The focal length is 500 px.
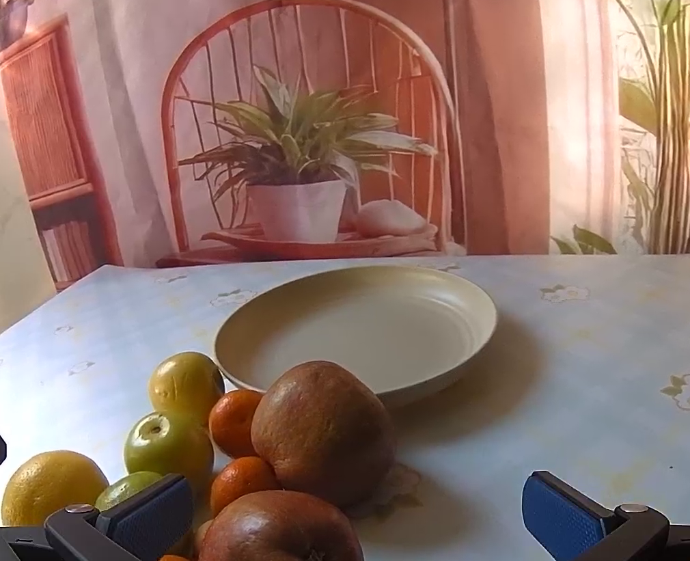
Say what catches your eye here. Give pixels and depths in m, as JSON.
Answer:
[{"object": "red apple", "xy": [283, 556], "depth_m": 0.135}, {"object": "yellow-green round fruit", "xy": [185, 387], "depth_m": 0.282}, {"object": "lemon", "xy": [52, 486], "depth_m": 0.189}, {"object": "brown pear-like fruit", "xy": [322, 431], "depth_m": 0.202}, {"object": "green apple", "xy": [168, 443], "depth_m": 0.228}, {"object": "empty cream plate", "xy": [361, 331], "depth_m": 0.381}]

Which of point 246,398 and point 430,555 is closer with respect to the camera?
point 430,555

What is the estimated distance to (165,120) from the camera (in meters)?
0.682

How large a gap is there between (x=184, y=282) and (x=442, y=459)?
1.324ft

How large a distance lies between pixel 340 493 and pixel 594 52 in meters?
0.567

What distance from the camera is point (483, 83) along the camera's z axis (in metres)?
0.566

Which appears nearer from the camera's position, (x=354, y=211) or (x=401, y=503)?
(x=401, y=503)

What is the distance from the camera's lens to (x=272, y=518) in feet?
0.475

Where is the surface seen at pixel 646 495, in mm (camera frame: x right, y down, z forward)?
(143, 96, 195)

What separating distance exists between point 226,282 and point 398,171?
25.4 cm

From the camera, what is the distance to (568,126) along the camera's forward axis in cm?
56.4

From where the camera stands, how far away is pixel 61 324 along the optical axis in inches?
20.05

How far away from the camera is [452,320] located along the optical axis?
14.54 inches

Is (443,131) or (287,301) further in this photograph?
(443,131)

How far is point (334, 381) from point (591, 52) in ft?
1.741

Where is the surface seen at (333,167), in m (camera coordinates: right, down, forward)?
(-0.015, -0.146, 0.648)

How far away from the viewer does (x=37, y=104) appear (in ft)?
2.322

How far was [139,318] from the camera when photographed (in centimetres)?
48.5
